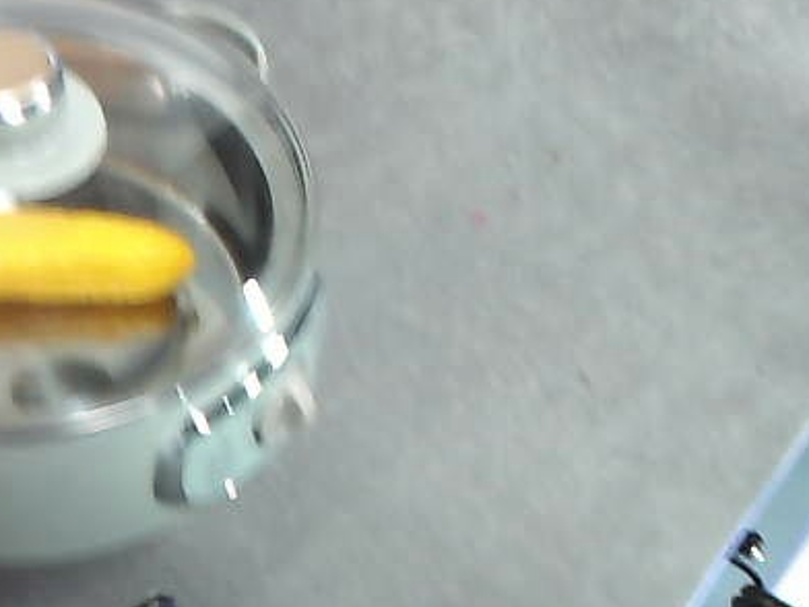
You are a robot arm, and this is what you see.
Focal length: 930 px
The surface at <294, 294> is 129 millimeters above the table.
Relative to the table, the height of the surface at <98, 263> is 102 millimeters.
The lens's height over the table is 451 millimeters.
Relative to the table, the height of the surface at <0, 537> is 57 millimeters.
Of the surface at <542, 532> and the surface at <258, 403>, the surface at <542, 532> is lower.
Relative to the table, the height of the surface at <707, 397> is 0 millimeters.
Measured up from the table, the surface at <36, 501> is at 92 millimeters.
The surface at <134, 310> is 53 millimeters above the table.
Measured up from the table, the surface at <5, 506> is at 88 millimeters.
